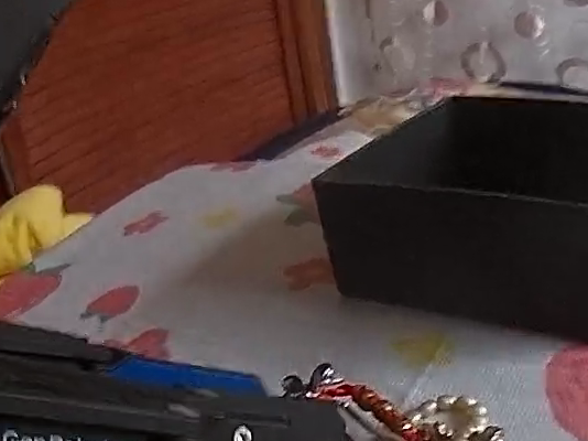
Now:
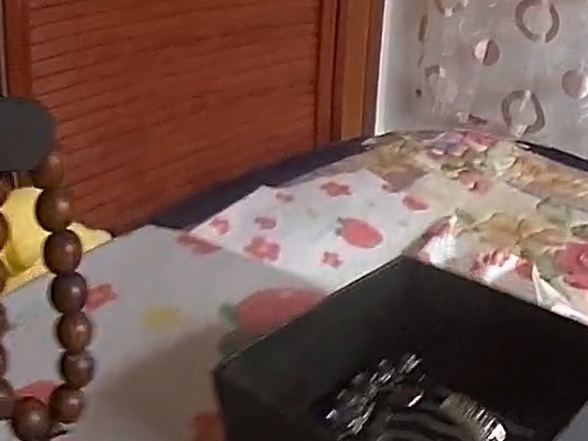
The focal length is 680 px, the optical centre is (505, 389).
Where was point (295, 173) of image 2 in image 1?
[285, 146]
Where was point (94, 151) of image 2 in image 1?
[87, 161]
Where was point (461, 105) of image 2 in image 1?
[422, 69]
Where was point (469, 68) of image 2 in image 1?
[422, 33]
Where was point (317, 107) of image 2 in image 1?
[289, 86]
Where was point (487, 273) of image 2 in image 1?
hidden
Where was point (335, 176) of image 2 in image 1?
[323, 142]
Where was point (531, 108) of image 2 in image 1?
[490, 58]
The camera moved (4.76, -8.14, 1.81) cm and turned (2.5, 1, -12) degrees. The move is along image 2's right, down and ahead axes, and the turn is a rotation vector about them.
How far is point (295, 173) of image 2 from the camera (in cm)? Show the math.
Same point in image 1: (285, 146)
Lens distortion: too large to triangulate
Depth by eye ≈ 114.2 cm
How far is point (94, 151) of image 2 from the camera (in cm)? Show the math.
Same point in image 1: (87, 161)
Lens distortion: too large to triangulate
Depth by eye ≈ 84.7 cm
